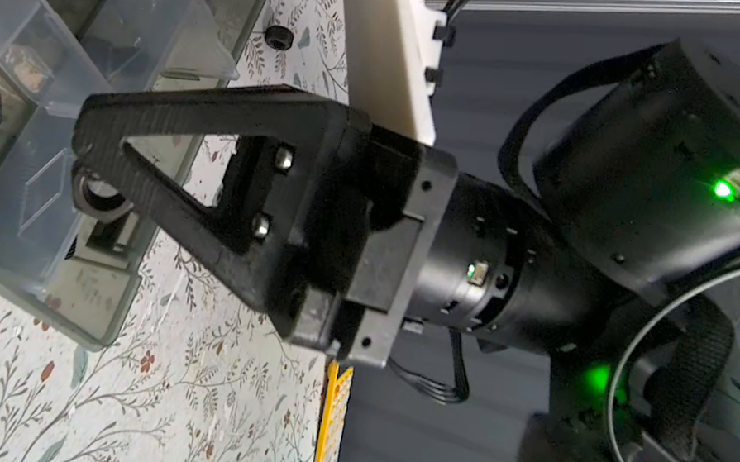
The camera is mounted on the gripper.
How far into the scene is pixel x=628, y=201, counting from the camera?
About 19.9 cm
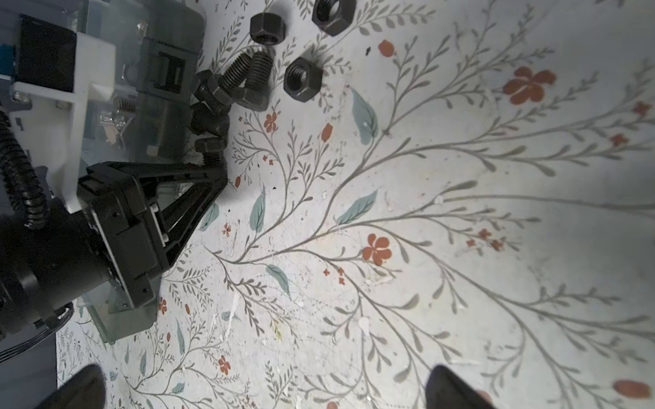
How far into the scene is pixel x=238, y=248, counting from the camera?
About 24.1 cm
